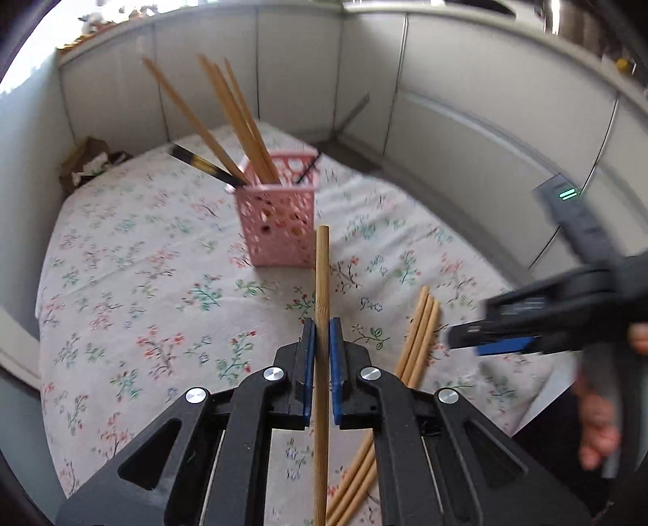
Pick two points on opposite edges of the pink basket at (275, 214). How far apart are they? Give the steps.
Actual size ≈ 11.8 cm
Edge pixels: (274, 266), (277, 152)
Size in pixels = √((277 − 274)² + (266 − 152)²) = 114 px
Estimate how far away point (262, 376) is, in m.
0.07
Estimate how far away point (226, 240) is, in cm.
28.5
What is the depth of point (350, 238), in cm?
29.5
